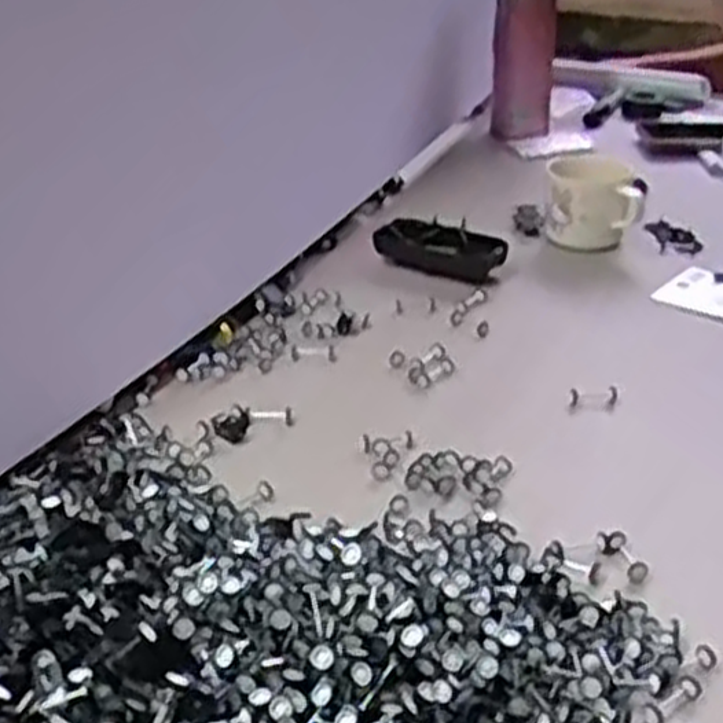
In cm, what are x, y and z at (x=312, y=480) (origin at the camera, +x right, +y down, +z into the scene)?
(-2.9, 7.0, 64.0)

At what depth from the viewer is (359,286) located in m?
0.844

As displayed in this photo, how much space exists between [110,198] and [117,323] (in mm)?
154

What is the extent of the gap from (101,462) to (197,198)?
66.9 centimetres

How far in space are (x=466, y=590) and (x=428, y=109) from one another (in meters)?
0.743

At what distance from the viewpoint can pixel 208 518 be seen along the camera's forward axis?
566mm

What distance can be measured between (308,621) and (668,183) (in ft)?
2.549

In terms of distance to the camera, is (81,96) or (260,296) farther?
(81,96)

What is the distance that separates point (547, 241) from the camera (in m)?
0.929

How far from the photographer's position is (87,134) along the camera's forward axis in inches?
48.73

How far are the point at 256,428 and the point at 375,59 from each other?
0.542 metres

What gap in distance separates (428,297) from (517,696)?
0.413 m

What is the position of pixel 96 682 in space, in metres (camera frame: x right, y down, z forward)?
(-0.104, 0.126, 0.428)

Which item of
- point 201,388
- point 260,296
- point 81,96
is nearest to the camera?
point 201,388

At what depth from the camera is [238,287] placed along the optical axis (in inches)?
50.83

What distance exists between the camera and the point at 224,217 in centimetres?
124.6

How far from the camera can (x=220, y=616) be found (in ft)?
1.573

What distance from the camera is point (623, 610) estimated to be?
0.512 metres

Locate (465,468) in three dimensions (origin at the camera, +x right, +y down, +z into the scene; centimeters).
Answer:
(6.0, 6.2, 62.6)

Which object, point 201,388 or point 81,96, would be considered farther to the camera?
point 81,96

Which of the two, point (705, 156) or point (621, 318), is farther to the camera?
point (705, 156)

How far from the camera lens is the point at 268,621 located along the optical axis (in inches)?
18.37

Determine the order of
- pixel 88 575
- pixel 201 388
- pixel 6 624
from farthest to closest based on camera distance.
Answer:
pixel 201 388, pixel 88 575, pixel 6 624
